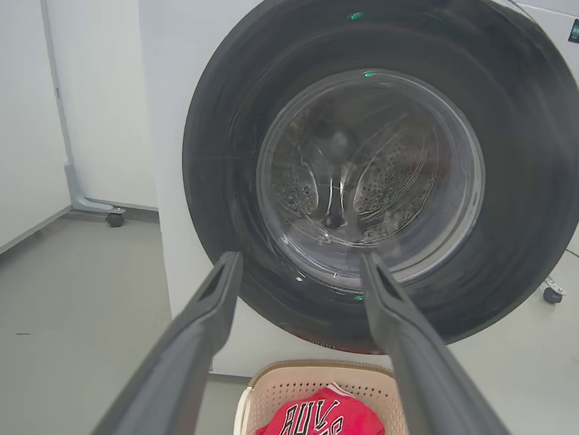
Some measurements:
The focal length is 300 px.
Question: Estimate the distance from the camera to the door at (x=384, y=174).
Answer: About 43.1 centimetres

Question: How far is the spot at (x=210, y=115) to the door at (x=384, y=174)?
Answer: About 25.5 centimetres

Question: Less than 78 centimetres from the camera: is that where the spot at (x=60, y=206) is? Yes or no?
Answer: No

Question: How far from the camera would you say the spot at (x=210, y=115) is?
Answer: About 35.6 centimetres

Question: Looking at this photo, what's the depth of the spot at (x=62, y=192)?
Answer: About 101.2 centimetres

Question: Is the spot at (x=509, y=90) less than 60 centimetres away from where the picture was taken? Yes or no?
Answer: Yes

